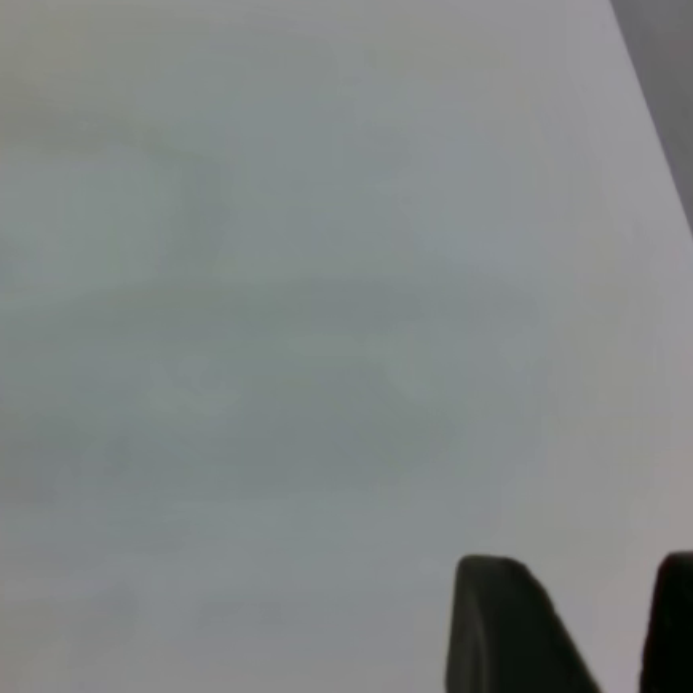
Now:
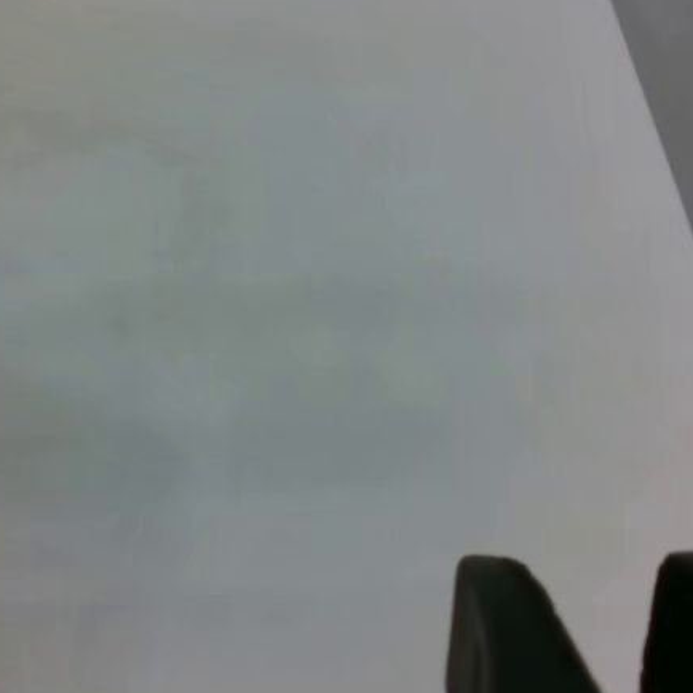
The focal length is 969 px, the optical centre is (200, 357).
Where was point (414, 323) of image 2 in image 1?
[414, 322]
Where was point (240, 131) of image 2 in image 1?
[239, 131]
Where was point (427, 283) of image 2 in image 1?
[426, 282]
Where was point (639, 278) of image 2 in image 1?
[639, 277]
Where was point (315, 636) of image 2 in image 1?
[314, 636]
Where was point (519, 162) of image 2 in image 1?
[519, 161]
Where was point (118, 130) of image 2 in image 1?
[118, 129]
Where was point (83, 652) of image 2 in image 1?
[82, 652]
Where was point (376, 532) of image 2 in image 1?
[375, 532]
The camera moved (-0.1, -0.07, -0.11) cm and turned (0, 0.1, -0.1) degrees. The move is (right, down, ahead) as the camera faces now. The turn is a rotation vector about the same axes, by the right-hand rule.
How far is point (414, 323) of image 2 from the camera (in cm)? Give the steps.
Same point in image 1: (414, 322)
Lens distortion: small
Corrected for the turn = (414, 322) rotated by (0, -0.1, 0.1) degrees = (412, 322)
Disparity in x = 412 - 414 = -2 px, too small to triangulate
Depth ≈ 54.5 cm
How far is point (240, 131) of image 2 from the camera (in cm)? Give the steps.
Same point in image 1: (239, 131)
Lens distortion: small
Corrected for the turn = (239, 131) rotated by (0, -0.1, 0.1) degrees = (238, 131)
Disparity in x = 238 - 240 = -2 px, too small to triangulate
Depth ≈ 61.3 cm
